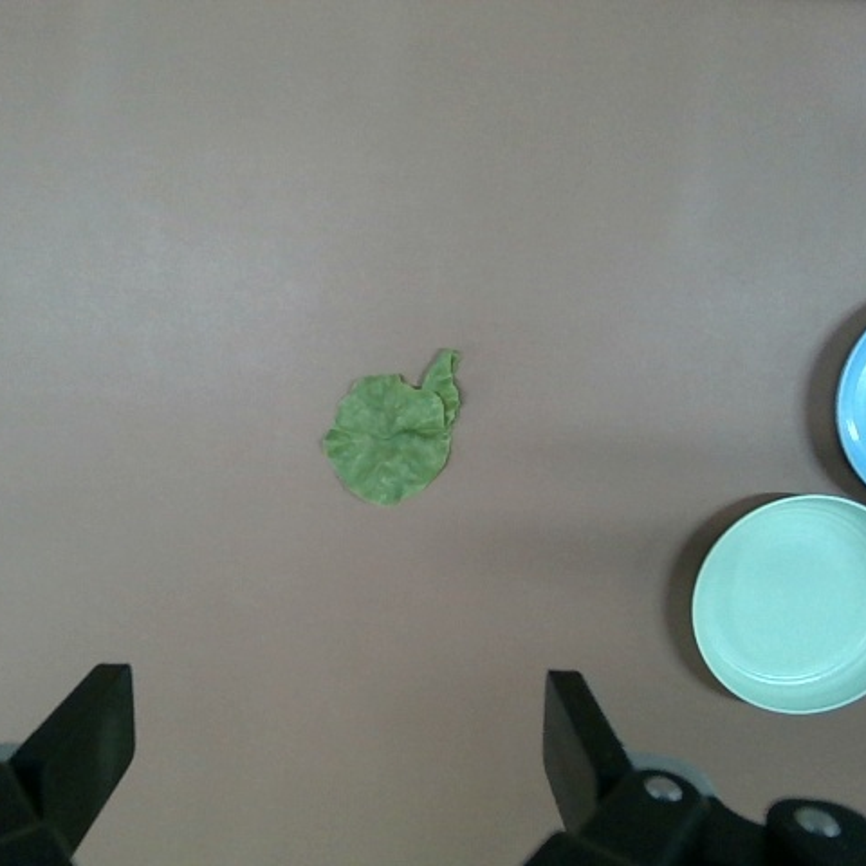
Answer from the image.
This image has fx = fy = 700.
Prompt: Choose which is longer in real life, the mint plate near (807, 605) or the lettuce.
Response: mint plate

Prompt: quick one: does the lettuce move right or left to get to the mint plate near (807, 605)?
Response: right

Prompt: With respect to the image's vertical axis, is the mint plate near (807, 605) displaced down or up from the lettuce?
Response: down

